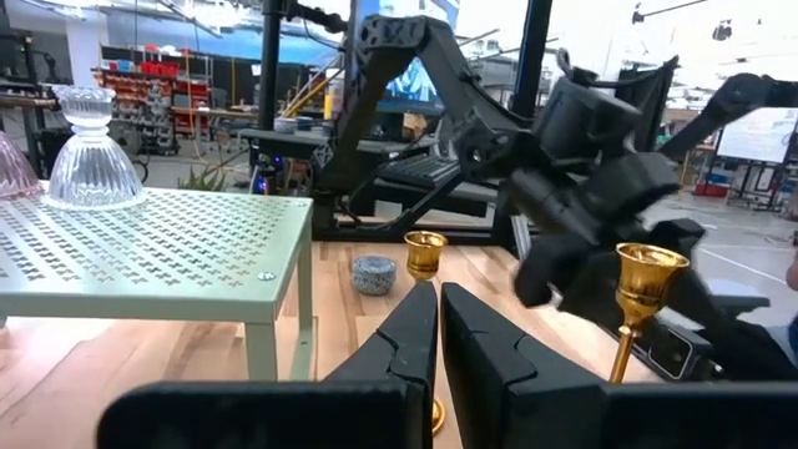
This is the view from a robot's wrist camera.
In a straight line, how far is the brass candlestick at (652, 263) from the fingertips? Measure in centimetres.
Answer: about 13.6 centimeters
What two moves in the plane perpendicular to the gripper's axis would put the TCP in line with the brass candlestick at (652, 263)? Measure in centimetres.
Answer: right 10.9 centimeters, then down 2.6 centimeters
